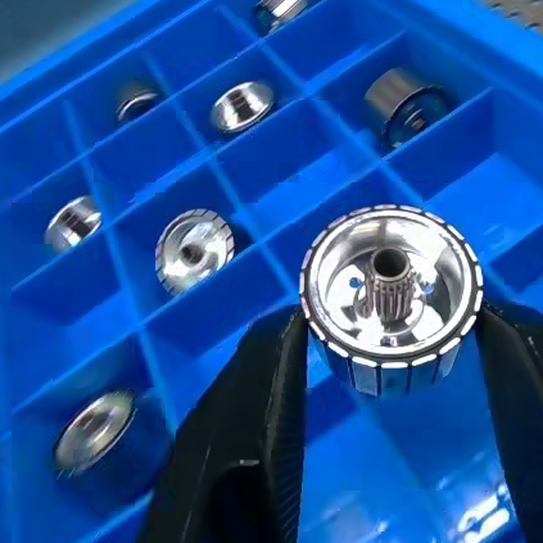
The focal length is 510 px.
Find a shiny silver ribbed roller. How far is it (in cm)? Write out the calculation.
Pixel: (389, 276)
Edge pixels: (359, 209), (430, 382)
Span in the image = sqrt((430 - 359)**2 + (382 - 209)**2) = 187 px
Physical span ~ 3.9 cm
Depth = focal length * physical span / span in the image = 510 * 3.9 / 187 = 10.6 cm
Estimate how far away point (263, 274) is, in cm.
19.2
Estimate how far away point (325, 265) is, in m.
0.11
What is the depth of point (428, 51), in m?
0.21
